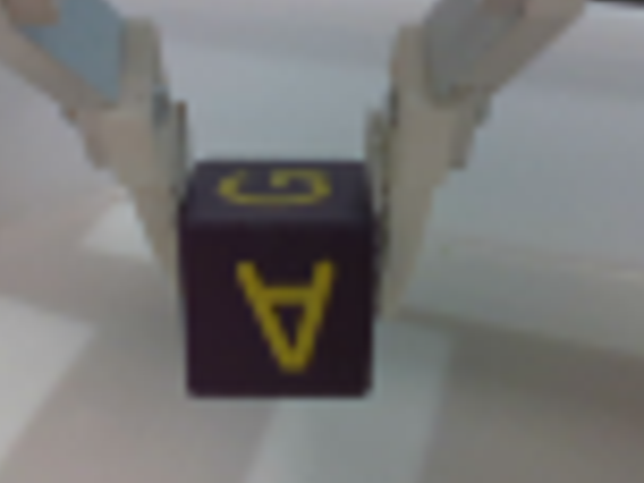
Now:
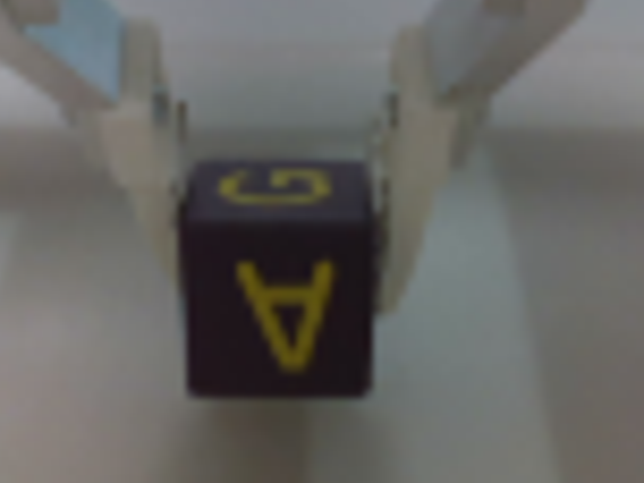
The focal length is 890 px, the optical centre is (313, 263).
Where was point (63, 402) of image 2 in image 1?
[70, 478]
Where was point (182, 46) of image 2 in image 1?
hidden
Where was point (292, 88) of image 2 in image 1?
hidden
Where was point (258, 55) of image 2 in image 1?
hidden
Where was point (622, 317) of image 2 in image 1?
out of view
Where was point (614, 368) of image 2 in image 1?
out of view
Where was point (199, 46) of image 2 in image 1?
hidden
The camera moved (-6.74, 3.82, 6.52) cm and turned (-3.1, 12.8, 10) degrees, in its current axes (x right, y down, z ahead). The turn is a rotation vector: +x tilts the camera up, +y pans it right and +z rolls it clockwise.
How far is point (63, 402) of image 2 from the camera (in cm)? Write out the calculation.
Match in image 1: (70, 478)
Lens distortion: small
Corrected for the turn = (70, 478) rotated by (3.1, -12.8, -10) degrees = (-114, 504)
Shift in x = -114 − 63 = -177 px
Pixels from centre = -114 − 313 = -427 px
Depth = (focal length × move right − pixels from centre × move ahead) ÷ shift = (890 × (-6.74) − (-427) × 6.52) ÷ (-177) = (-5998.6 − (-2784.04)) ÷ (-177) = -3214.56 ÷ (-177) = 18.2 cm
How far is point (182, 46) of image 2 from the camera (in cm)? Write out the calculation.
Match in image 1: hidden, so can't triangulate
Depth by eye ≈ 28.4 cm
